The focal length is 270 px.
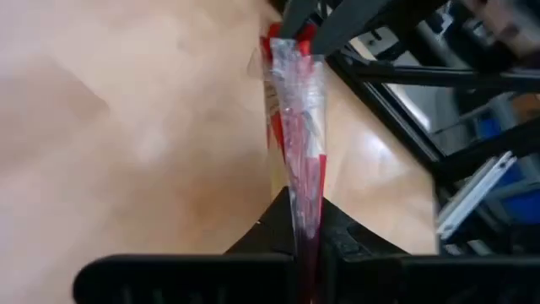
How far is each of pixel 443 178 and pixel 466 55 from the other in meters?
0.35

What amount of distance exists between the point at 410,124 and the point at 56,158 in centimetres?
46.0

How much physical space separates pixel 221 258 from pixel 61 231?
0.14 meters

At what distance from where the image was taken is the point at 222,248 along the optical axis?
0.18 m

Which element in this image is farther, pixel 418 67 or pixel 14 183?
pixel 418 67

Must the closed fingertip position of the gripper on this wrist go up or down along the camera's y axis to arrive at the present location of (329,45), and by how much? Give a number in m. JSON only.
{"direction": "up", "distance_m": 0.062}

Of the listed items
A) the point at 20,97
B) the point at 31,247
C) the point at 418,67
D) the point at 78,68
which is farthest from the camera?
the point at 418,67

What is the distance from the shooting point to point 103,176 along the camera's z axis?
0.16 metres

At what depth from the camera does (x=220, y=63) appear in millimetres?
263

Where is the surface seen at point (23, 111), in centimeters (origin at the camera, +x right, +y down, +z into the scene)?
(-13.8, -2.4, 14.9)

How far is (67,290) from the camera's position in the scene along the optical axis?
128mm

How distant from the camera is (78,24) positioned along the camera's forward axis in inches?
7.59

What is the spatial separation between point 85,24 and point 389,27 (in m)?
0.21

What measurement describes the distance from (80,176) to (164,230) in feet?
0.18

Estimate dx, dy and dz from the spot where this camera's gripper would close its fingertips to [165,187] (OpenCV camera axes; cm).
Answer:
(-8.0, 0.2, 6.9)

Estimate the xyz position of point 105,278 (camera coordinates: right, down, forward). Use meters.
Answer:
(-0.021, 0.016, 0.035)

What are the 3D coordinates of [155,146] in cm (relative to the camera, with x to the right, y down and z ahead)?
(-8.0, -0.6, 18.6)

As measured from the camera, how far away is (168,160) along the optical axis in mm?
187

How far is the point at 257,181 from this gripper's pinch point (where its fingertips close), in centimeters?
11.8

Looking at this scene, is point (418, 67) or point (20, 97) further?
point (418, 67)

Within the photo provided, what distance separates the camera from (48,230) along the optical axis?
0.13 metres

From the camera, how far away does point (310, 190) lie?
0.08m

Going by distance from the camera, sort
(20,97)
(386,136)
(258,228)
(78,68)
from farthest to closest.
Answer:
(386,136)
(78,68)
(20,97)
(258,228)

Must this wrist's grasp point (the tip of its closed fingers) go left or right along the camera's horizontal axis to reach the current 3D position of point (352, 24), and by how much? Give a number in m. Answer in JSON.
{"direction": "right", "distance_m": 0.022}

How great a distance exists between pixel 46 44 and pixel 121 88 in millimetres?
49

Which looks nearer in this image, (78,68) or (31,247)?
(31,247)

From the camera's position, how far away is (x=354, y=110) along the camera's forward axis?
388 mm
